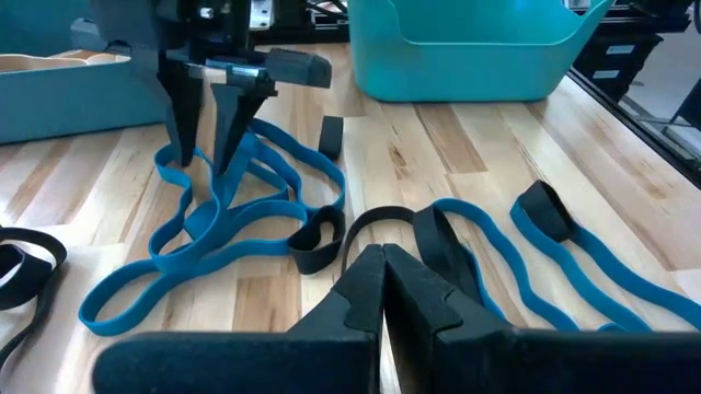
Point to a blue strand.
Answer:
(221,189)

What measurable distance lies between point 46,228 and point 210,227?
14.1 centimetres

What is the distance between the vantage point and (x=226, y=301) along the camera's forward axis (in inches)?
9.18

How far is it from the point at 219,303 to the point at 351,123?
0.752ft

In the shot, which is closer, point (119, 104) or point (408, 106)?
point (119, 104)

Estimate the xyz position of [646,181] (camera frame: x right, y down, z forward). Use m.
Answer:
(0.272, -0.018, 0.325)

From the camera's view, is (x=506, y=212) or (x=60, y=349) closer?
(x=60, y=349)

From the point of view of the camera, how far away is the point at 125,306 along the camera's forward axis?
0.228 m

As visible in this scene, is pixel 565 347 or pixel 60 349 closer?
pixel 565 347

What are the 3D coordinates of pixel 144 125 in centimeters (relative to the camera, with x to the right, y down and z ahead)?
(-22.0, -7.9, 37.1)

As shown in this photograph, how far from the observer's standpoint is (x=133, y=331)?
0.715 feet

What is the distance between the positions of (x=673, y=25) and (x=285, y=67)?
704 mm

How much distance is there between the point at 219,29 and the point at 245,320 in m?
0.189

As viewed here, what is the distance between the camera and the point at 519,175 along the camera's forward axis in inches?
12.88

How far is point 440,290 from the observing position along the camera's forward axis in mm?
73

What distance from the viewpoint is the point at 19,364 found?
0.202 m

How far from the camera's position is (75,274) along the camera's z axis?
0.245 m

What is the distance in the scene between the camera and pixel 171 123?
26.7 cm
